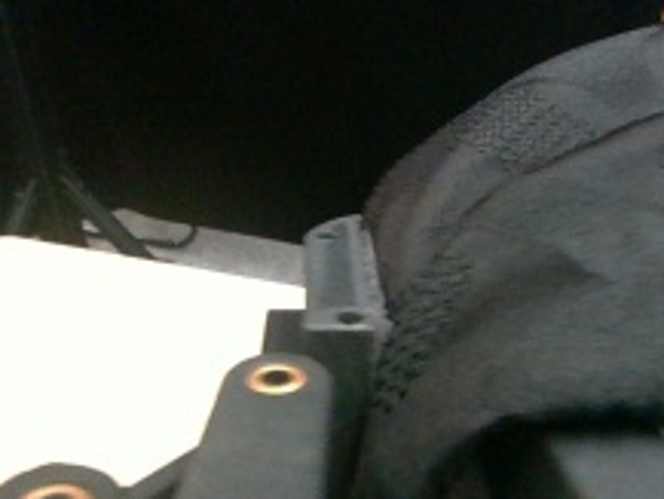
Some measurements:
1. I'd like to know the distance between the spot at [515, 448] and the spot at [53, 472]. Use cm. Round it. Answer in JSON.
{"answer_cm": 5}
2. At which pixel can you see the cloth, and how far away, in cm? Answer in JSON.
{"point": [650, 240], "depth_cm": 7}
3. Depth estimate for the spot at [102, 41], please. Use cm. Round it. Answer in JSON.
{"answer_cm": 147}
